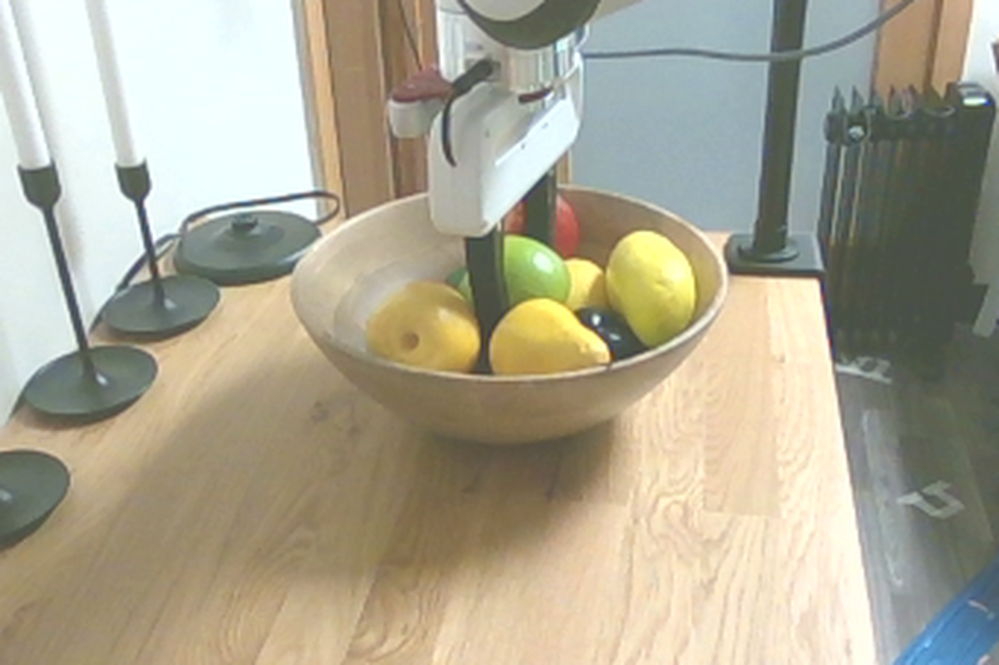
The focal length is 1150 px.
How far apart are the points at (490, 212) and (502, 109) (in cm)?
6.3
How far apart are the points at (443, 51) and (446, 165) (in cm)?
8.7
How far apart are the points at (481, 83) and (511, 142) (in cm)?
4.5
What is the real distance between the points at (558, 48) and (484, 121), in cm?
7.6
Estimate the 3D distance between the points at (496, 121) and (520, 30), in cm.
11.6
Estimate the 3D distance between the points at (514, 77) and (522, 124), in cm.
4.6
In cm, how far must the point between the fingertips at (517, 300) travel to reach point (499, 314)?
5.2
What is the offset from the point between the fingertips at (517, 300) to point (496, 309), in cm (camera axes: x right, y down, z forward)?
-1.8, 0.7, -5.1
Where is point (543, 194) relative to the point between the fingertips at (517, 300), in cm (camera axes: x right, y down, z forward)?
1.9, -7.6, -0.3
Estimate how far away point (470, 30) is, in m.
0.71
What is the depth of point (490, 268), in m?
0.77
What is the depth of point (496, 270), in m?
0.76
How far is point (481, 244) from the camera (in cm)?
75.5
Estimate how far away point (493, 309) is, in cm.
78.7
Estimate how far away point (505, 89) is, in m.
0.72
